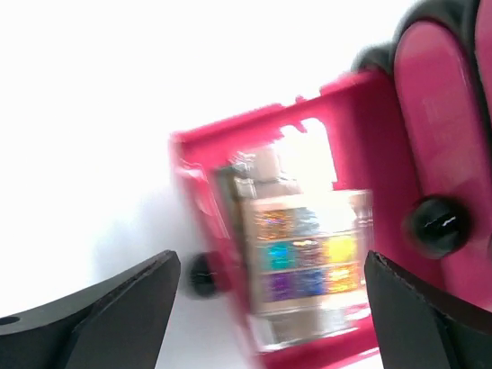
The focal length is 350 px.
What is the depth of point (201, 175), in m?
0.220
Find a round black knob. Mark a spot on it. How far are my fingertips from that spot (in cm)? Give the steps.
Where the fingertips would meet: pixel (271, 260), depth ≈ 14.9 cm
Round black knob: pixel (439, 224), depth ≈ 16.2 cm
Ahead = object depth - fingertip depth = 16.2 - 14.9 = 1.3 cm
Right of the fingertips ≈ 7.7 cm
Down from the fingertips ≈ -1.5 cm
Distance = √(ahead² + right² + down²) = √(1.3² + 7.7² + (-1.5)²) = 8.0 cm
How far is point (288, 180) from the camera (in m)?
0.221
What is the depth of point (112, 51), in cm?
22.6
